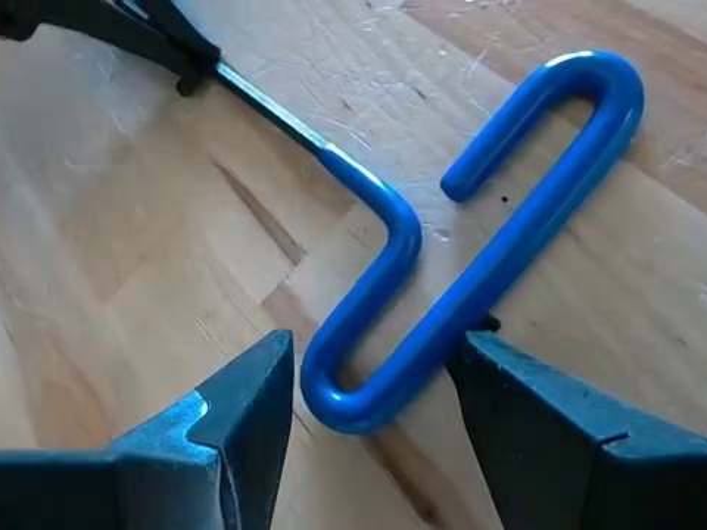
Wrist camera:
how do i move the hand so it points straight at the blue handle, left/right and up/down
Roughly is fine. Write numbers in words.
right by forty-two millimetres and up by fifty-eight millimetres
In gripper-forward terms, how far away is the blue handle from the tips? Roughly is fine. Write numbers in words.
ten millimetres
